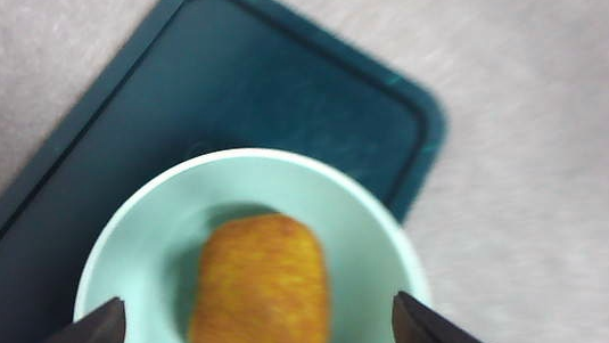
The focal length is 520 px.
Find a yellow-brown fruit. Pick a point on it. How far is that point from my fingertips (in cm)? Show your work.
Where the fingertips would meet: at (265, 309), depth ≈ 12.3 cm
Yellow-brown fruit: at (260, 304), depth ≈ 18.9 cm
Forward = object depth - fingertip depth = 18.9 - 12.3 = 6.6 cm
Right of the fingertips ≈ -0.1 cm
Down from the fingertips ≈ 1.4 cm
Distance = √(forward² + right² + down²) = √(6.6² + (-0.1)² + 1.4²) = 6.7 cm
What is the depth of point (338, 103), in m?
0.27
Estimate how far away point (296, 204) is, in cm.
21.8
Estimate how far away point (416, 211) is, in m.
0.26
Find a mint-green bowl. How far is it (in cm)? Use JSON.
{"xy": [134, 287], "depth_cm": 21.1}
